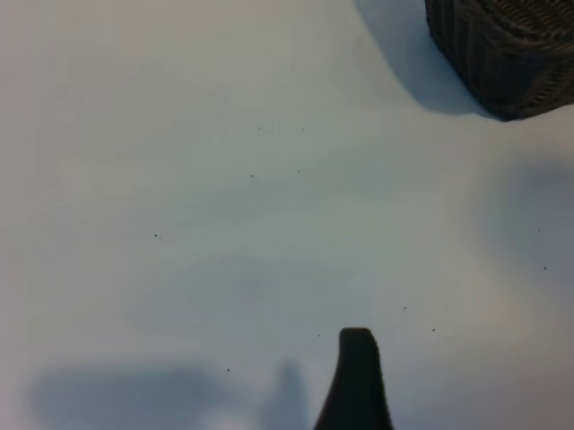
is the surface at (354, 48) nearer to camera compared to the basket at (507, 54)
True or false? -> False
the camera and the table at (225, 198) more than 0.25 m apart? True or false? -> True
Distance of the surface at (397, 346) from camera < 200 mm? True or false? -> False
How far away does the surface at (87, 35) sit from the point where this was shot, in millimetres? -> About 466 mm
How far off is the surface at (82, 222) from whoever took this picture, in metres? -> About 0.353 m
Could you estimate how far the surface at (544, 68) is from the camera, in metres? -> About 0.357 m
